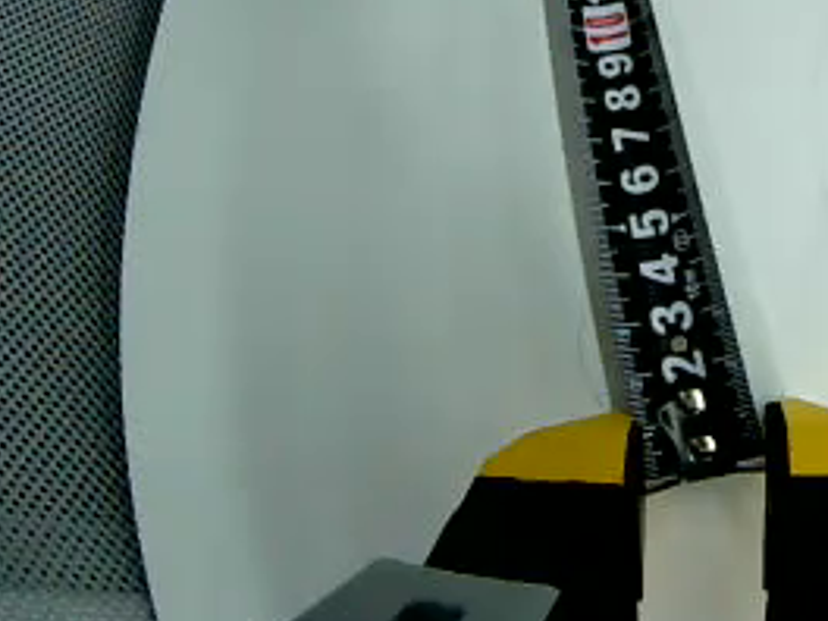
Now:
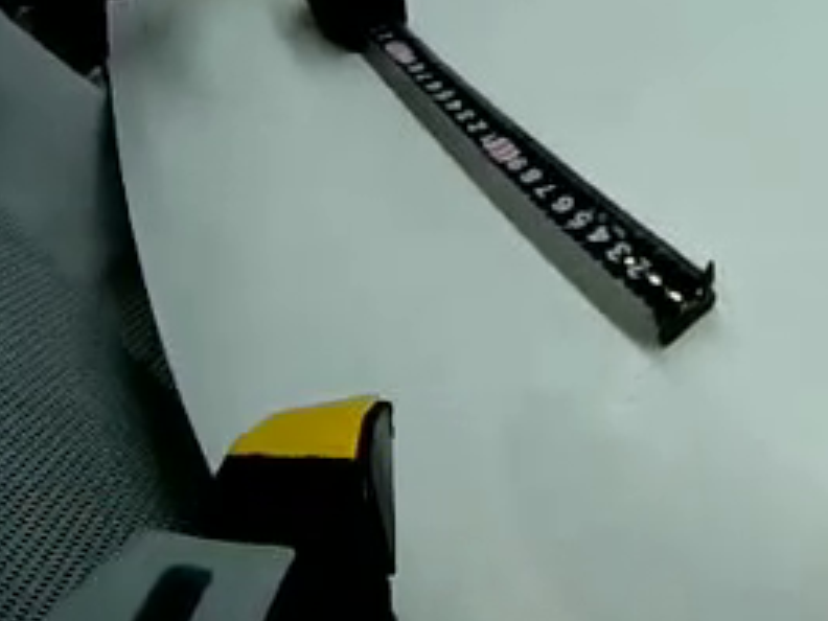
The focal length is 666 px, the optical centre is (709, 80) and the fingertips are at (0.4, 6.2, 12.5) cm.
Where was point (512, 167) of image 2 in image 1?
[590, 13]
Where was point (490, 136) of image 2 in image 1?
out of view
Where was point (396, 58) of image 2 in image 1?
out of view
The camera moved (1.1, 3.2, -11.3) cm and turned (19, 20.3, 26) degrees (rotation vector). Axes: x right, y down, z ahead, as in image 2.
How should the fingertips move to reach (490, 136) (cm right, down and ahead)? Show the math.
Same point in image 1: out of view, so can't triangulate
Estimated depth: about 25.5 cm
Right of the camera: about -8.7 cm
Down from the camera: about 2.2 cm
From the fingertips = (right, down, depth) - fingertips = (-8.7, 2.2, 25.5) - (0.4, 6.2, 12.5) = (-9.1, -4.0, 13.0) cm
Between the fingers? no
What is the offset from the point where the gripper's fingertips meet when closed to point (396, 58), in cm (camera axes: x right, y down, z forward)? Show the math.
Same point in image 1: out of view, so can't triangulate
Estimated depth: about 29.7 cm
Right of the camera: about -15.1 cm
Down from the camera: about -1.1 cm
From the fingertips = (right, down, depth) - fingertips = (-15.1, -1.1, 29.7) - (0.4, 6.2, 12.5) = (-15.5, -7.3, 17.2) cm
Between the fingers? no
